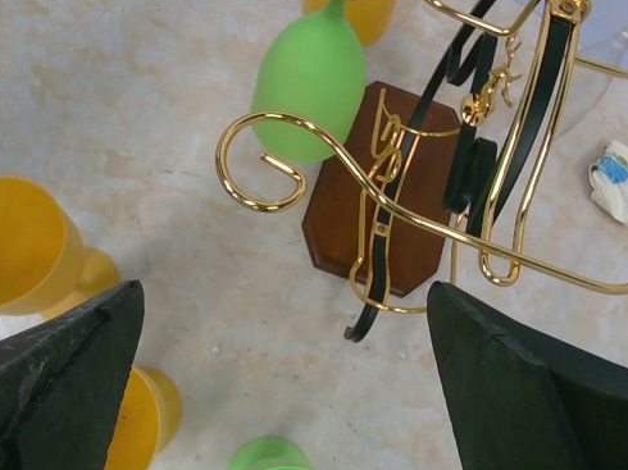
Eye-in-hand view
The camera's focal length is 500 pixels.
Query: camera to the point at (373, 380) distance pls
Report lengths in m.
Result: Roughly 0.463 metres.
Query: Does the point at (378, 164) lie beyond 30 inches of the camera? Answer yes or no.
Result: No.
